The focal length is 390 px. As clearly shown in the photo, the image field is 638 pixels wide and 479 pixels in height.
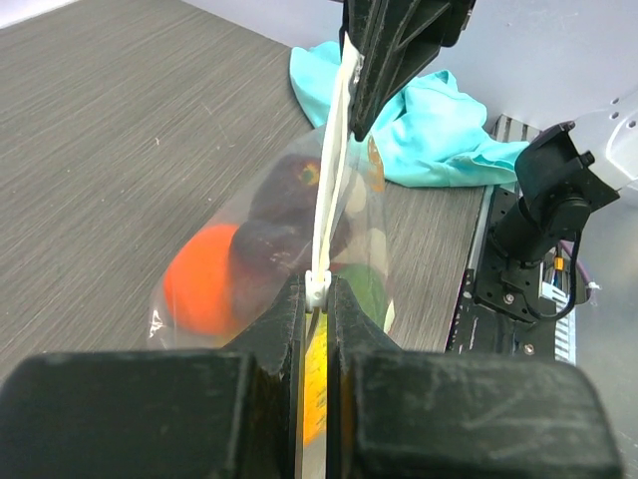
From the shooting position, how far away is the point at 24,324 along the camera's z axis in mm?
316

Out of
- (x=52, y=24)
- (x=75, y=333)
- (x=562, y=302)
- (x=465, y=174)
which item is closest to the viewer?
(x=75, y=333)

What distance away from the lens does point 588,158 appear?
0.339 metres

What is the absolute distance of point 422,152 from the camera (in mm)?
521

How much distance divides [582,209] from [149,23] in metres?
0.673

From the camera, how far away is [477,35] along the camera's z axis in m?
0.604

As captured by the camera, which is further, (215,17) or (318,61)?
(215,17)

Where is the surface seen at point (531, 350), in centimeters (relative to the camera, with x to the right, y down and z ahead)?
(21.5, 11.0, 39.2)

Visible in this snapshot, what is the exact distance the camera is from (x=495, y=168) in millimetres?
514

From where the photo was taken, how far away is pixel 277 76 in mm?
614

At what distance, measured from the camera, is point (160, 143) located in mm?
472

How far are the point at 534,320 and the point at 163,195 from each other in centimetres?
42.2

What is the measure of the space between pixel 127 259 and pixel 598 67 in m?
0.685

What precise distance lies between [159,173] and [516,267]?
0.424m

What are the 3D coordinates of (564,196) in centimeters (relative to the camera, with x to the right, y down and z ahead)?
(23.0, -4.2, 36.3)

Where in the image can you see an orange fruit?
(200,282)

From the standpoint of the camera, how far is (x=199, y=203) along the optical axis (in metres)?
0.429

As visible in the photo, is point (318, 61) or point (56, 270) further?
point (318, 61)
